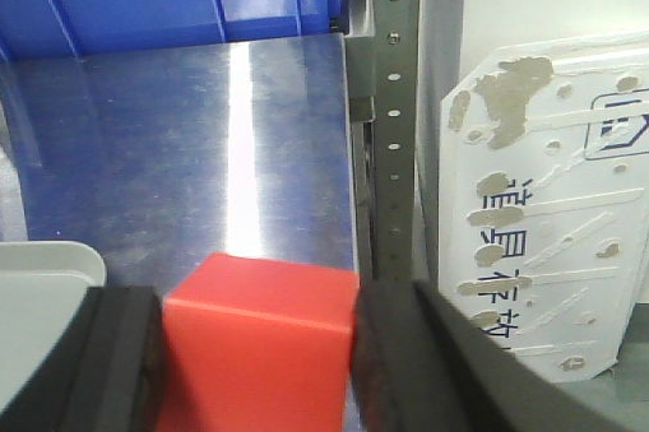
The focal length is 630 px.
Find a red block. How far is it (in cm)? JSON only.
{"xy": [258, 329], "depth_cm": 10.4}
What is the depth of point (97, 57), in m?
0.539
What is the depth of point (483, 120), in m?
0.771
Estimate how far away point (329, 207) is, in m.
0.363
